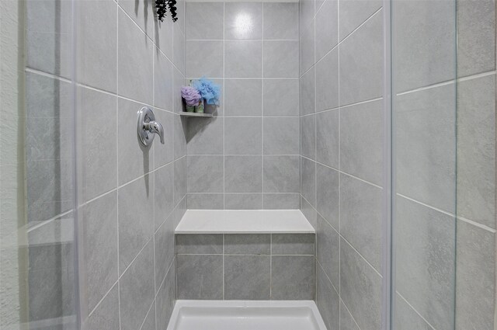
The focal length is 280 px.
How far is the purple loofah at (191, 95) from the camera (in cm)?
175.7
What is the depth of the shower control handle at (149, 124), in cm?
98.8
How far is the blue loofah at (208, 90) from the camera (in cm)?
186.3
